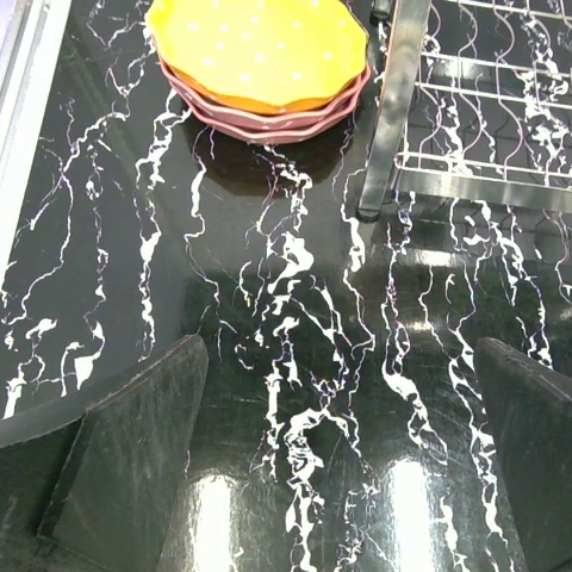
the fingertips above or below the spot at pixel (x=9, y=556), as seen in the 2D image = Above.
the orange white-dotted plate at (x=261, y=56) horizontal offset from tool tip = Left by 8.1cm.
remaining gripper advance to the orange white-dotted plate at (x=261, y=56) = 35.3cm.
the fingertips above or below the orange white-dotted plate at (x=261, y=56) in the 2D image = Below.
